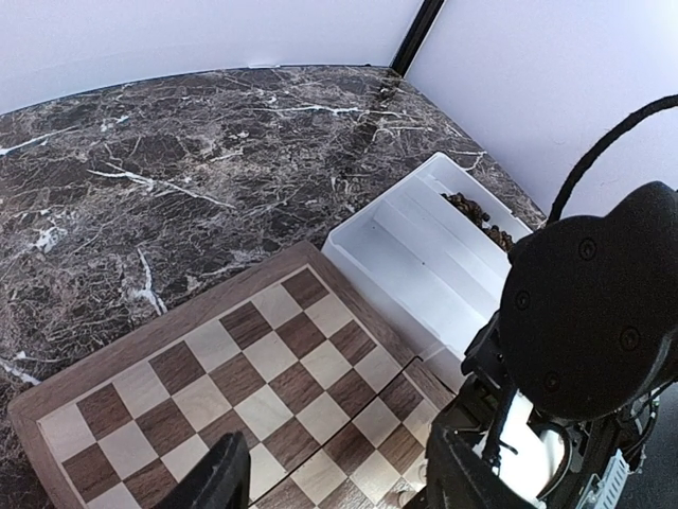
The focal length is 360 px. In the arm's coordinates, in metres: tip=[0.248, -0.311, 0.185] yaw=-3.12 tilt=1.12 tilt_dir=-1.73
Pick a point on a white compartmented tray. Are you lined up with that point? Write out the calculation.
White compartmented tray: at (420, 262)
Where the gripper would land if it went straight down: (258, 476)
Offset right in the picture: about 0.160 m
Offset up in the picture: about 0.224 m
Picture right, in the arm's axes = (cos(yaw), sin(yaw)) = (cos(-3.12), sin(-3.12)) = (-1.000, -0.022)
Picture up, in the arm's axes = (-sin(yaw), cos(yaw)) = (0.022, -1.000)
Move = offset right * picture right + offset up * picture up = 0.160 * (-1.000, -0.022) + 0.224 * (0.022, -1.000) = (-0.155, -0.228) m
Target = tip + move = (0.248, -0.311) + (-0.155, -0.228) = (0.093, -0.539) m
Distance to move = sqrt((-0.155)^2 + (-0.228)^2) = 0.276 m
Lined up (within 0.02 m)? 0.276 >= 0.02, so no
